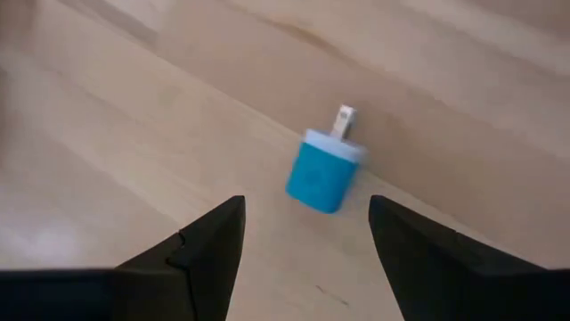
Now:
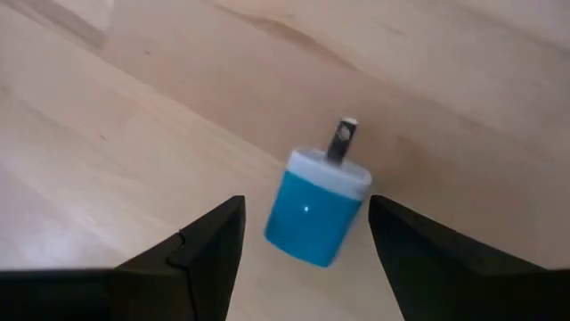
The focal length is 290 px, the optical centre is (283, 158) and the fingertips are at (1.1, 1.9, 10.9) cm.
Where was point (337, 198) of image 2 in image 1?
[340, 161]
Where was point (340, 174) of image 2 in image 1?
[343, 144]
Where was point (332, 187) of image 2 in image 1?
[336, 153]
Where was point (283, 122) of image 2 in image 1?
[301, 107]
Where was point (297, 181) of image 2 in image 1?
[310, 150]
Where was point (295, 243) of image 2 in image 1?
[309, 196]
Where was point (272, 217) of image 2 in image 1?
[292, 177]
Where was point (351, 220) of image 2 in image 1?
[351, 178]
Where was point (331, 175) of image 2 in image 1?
[336, 145]
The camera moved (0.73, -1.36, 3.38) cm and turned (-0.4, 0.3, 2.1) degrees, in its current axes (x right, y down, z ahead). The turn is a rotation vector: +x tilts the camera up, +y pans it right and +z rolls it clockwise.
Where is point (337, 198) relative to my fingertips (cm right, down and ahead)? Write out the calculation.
Match in image 1: (340, 161)
Lens distortion: small
Without the rotation = (340, 161) rotated by (0.4, -0.3, -2.1) degrees = (338, 157)
Disparity in y = 157 − 198 = -41 px
Pixels from centre = 157 − 158 = -1 px
Depth = (focal length × move down − pixels from centre × move ahead) / disparity = (290 × (-1.36) − (-1) × 3.38) / (-41) = (-394.4 − (-3.38)) / (-41) = -391.02 / (-41) = 9.5 cm
Right of the camera = (x − centre x) × depth / focal length = (337 − 283) × 9.5 / 290 = 1.8 cm
Down from the camera = (y − centre y) × depth / focal length = (198 − 158) × 9.5 / 290 = 1.3 cm
From the fingertips = (right, down, depth) − fingertips = (1.8, 1.3, 9.5) − (1.1, 1.9, 10.9) = (0.7, -0.6, -1.4) cm
Between the fingers? yes
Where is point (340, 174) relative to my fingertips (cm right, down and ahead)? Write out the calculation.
Match in image 1: (343, 144)
Lens distortion: small
Without the rotation = (343, 144) rotated by (0.4, -0.3, -2.1) degrees = (341, 140)
Disparity in y = 140 − 174 = -34 px
Pixels from centre = 140 − 158 = -18 px
Depth = (focal length × move down − pixels from centre × move ahead) / disparity = (290 × (-1.36) − (-18) × 3.38) / (-34) = (-394.4 − (-60.84)) / (-34) = -333.56 / (-34) = 9.8 cm
Right of the camera = (x − centre x) × depth / focal length = (340 − 283) × 9.8 / 290 = 1.9 cm
Down from the camera = (y − centre y) × depth / focal length = (174 − 158) × 9.8 / 290 = 0.5 cm
From the fingertips = (right, down, depth) − fingertips = (1.9, 0.5, 9.8) − (1.1, 1.9, 10.9) = (0.8, -1.4, -1.1) cm
Between the fingers? maybe
